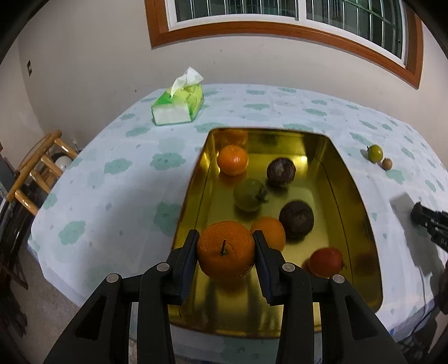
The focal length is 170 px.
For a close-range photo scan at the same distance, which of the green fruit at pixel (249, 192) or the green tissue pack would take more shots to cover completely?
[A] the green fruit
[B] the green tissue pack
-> B
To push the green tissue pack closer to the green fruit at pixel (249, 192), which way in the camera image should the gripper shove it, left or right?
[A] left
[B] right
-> B
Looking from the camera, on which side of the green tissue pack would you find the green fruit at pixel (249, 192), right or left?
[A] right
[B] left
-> A
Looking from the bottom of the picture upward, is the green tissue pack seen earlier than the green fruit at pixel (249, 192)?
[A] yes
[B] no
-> B
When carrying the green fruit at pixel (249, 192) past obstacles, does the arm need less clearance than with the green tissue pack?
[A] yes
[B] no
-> A
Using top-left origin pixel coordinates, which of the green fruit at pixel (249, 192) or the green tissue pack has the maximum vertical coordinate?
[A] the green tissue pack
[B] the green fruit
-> B
